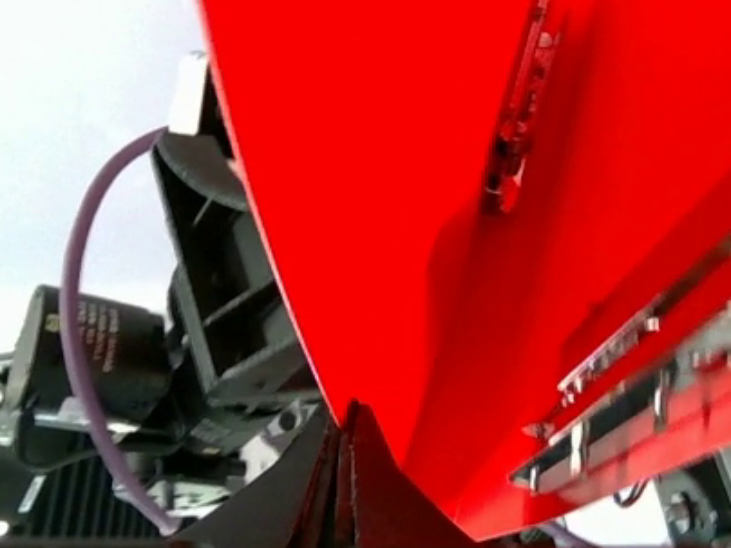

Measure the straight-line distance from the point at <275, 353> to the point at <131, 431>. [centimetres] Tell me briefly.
Just about 15.5 centimetres.
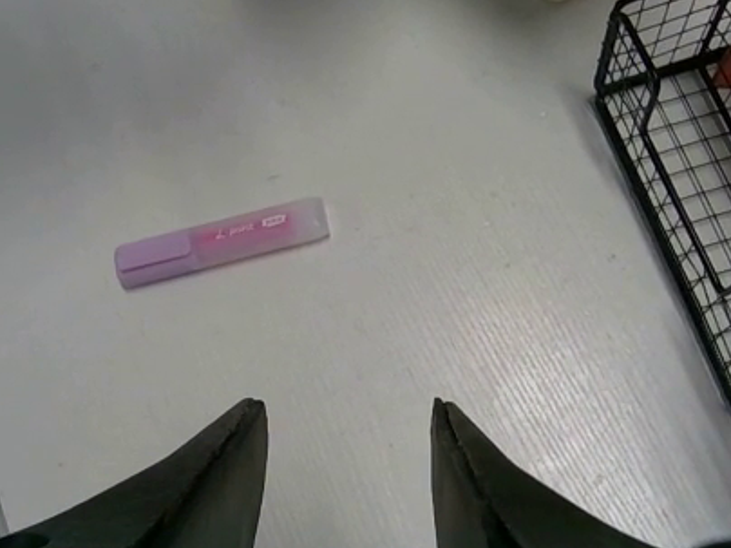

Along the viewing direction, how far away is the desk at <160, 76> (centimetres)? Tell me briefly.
About 44.2 centimetres from the camera.
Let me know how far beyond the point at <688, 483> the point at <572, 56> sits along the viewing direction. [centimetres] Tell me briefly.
About 8.8 centimetres further away.
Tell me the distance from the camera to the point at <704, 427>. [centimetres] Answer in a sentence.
It's about 32.9 centimetres away.
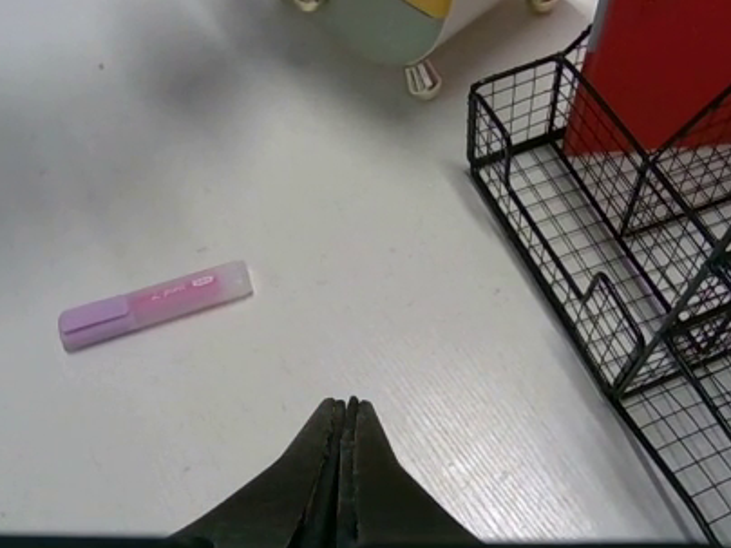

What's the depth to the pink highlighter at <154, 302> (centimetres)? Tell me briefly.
Roughly 42.9 centimetres from the viewpoint.
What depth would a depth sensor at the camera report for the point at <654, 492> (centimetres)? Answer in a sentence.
The point at <654, 492> sits about 35.7 centimetres away.
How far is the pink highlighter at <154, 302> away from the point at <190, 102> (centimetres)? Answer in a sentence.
I get 17.7 centimetres.
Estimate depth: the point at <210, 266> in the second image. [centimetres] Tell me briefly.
Looks like 39.2 centimetres.
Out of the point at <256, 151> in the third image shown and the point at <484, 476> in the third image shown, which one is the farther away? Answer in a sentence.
The point at <256, 151> in the third image shown is the farther one.
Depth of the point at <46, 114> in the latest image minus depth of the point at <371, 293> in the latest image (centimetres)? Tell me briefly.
Around 10.5 centimetres deeper.
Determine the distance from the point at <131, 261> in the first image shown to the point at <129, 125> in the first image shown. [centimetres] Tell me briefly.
approx 14.8 centimetres
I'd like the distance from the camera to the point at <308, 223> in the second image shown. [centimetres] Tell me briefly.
38.2 centimetres.
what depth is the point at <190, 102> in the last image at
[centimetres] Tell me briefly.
Somewhere near 53.4 centimetres.
